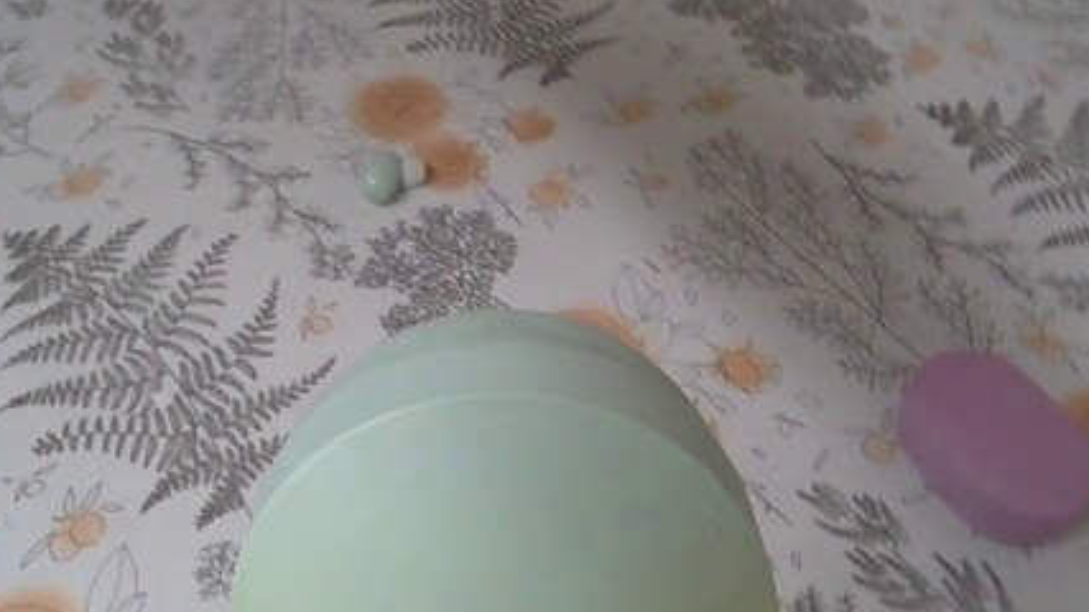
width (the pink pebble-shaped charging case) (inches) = 2.3
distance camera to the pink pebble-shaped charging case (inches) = 11.1
